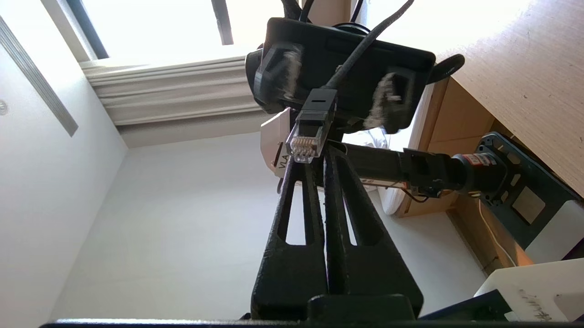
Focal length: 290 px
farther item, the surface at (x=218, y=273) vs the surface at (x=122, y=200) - The surface at (x=122, y=200)
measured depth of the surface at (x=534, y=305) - 0.31m
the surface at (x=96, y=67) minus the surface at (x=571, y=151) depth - 2.20m
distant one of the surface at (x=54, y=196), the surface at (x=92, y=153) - The surface at (x=92, y=153)
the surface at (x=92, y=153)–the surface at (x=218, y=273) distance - 1.52m
